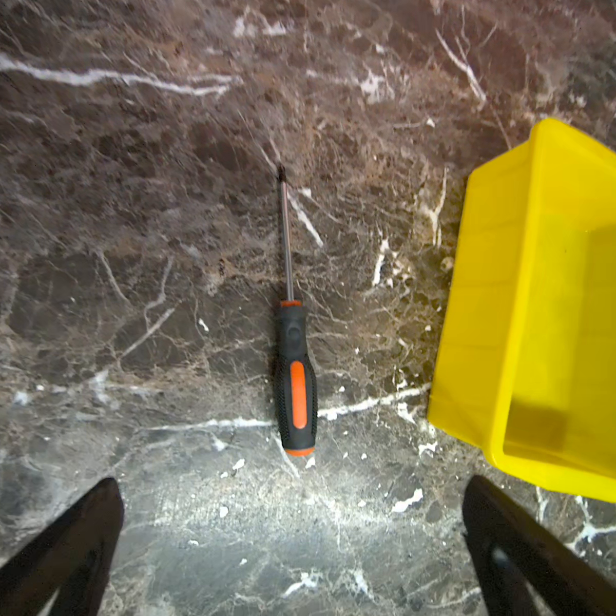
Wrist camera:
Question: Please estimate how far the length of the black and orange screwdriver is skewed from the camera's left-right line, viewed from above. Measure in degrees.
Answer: 89°

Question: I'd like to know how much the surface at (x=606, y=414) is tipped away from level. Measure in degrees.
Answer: 85°

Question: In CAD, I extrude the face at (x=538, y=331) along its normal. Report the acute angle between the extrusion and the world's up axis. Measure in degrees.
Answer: 1°

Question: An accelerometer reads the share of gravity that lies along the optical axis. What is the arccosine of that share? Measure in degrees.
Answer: 20°

